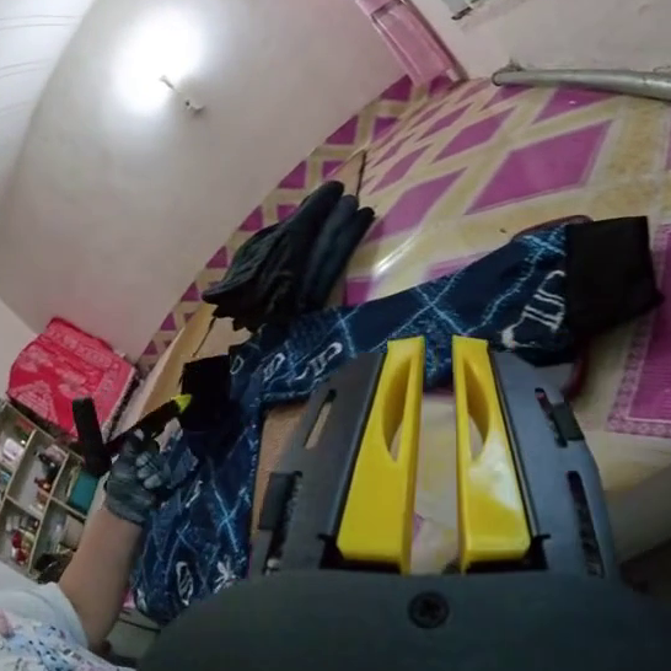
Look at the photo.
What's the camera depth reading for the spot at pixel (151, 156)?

215 centimetres

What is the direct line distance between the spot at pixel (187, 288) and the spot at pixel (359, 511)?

305 centimetres

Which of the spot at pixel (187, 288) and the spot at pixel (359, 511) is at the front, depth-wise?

the spot at pixel (359, 511)

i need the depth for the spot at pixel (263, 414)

61 centimetres

